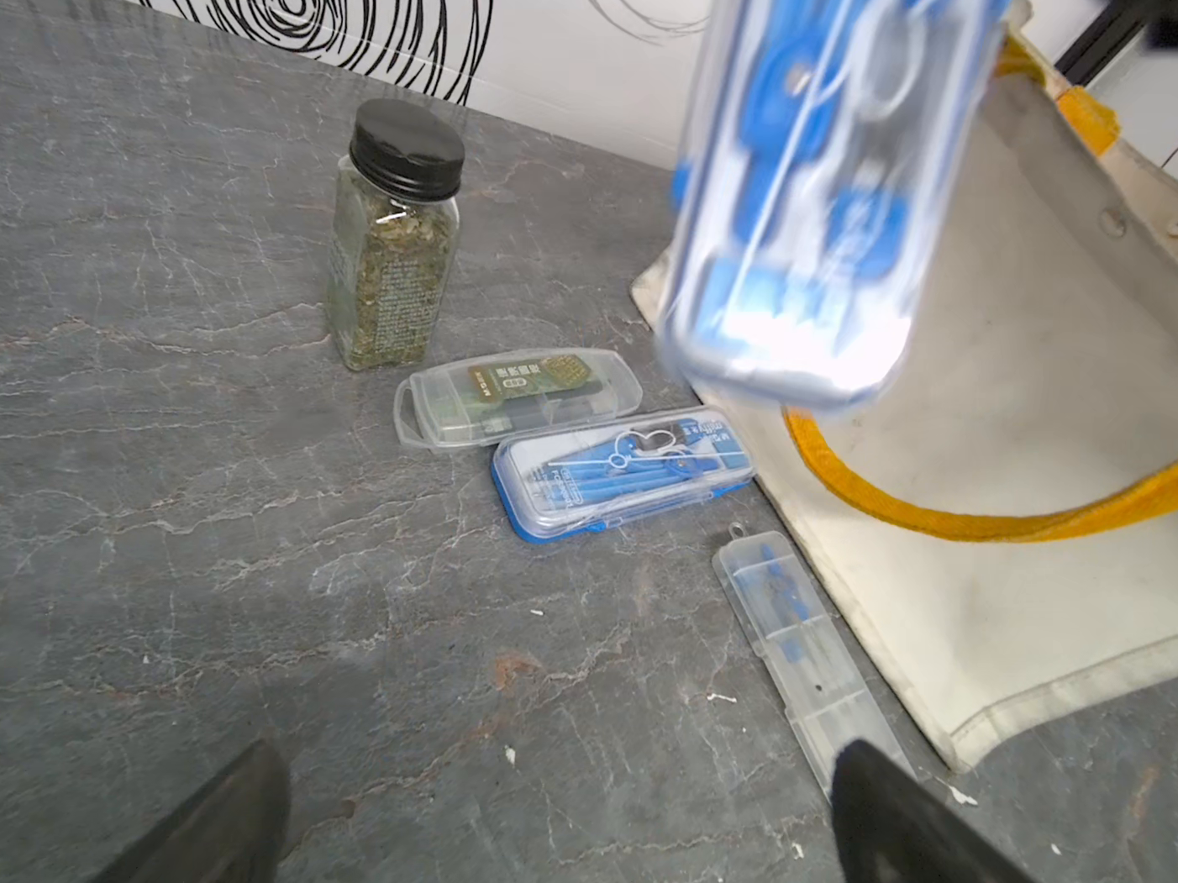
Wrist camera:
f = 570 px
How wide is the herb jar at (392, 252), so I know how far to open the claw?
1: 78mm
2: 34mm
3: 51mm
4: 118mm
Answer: 3
